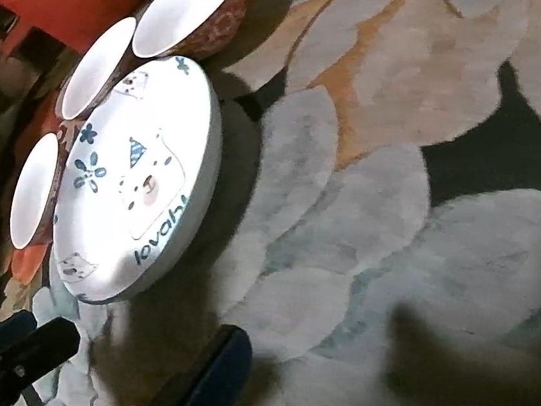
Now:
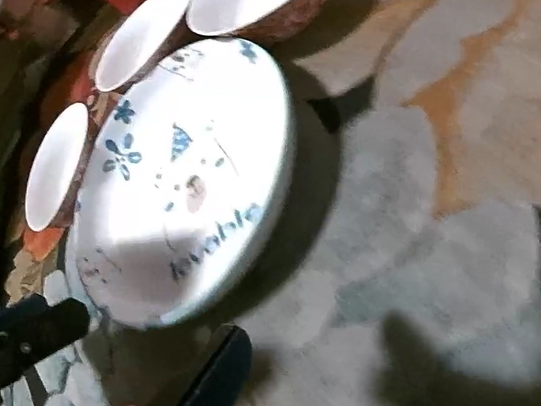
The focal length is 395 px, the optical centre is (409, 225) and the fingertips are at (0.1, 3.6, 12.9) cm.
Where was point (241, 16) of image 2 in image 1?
[174, 37]
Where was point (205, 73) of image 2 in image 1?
[151, 90]
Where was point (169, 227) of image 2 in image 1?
[132, 222]
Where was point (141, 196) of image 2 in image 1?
[107, 202]
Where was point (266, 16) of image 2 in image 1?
[192, 34]
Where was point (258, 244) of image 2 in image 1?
[197, 220]
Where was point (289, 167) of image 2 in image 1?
[215, 149]
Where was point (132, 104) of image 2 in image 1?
[94, 126]
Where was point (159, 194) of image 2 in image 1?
[122, 197]
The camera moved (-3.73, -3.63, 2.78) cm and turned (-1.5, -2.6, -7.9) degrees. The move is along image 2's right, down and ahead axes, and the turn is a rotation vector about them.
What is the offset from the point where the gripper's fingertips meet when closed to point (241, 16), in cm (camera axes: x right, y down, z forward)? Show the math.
In image 1: (174, 37)
Lens distortion: too large to triangulate
Depth by eye ≈ 24.9 cm
Right of the camera ≈ -12.8 cm
Down from the camera ≈ -15.9 cm
From the fingertips = (right, down, depth) - fingertips = (-12.8, -15.9, 24.9) - (0.1, 3.6, 12.9) = (-12.9, -19.5, 12.0) cm
Is that point where the fingertips would close? no
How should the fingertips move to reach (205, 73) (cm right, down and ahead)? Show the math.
In image 1: (151, 90)
Lens distortion: too large to triangulate
Depth by eye ≈ 23.0 cm
Right of the camera ≈ -14.0 cm
Down from the camera ≈ -10.4 cm
From the fingertips = (right, down, depth) - fingertips = (-14.0, -10.4, 23.0) - (0.1, 3.6, 12.9) = (-14.1, -14.0, 10.1) cm
Is that point where the fingertips would close? no
